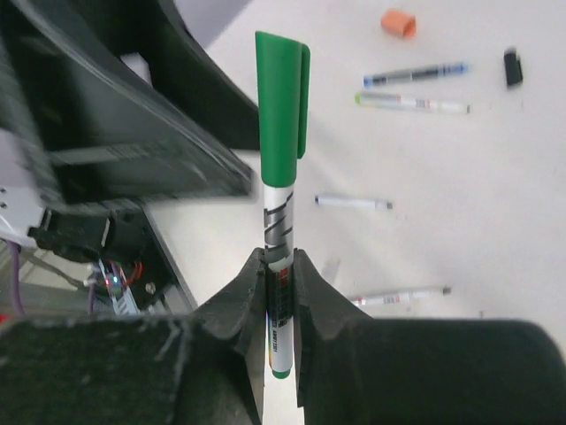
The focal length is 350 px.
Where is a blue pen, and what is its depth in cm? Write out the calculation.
Position in the image: (437, 71)
Endpoints: (363, 81), (468, 67)
Span in the image = √((468 - 363)² + (81 - 67)²) = 106 px
True span ≈ 11.6 cm
Distance from the camera = focal length × true span / span in the image = 350 × 11.6 / 106 = 38.3 cm
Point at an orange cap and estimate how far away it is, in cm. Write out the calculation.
Position in the image: (400, 24)
Endpoints: (382, 17), (416, 30)
Span in the image = √((416 - 382)² + (30 - 17)²) = 36 px
True span ≈ 4.6 cm
Distance from the camera = focal length × true span / span in the image = 350 × 4.6 / 36 = 44.7 cm
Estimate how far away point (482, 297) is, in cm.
29.7
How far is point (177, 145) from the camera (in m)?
0.13
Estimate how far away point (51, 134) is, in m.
0.13
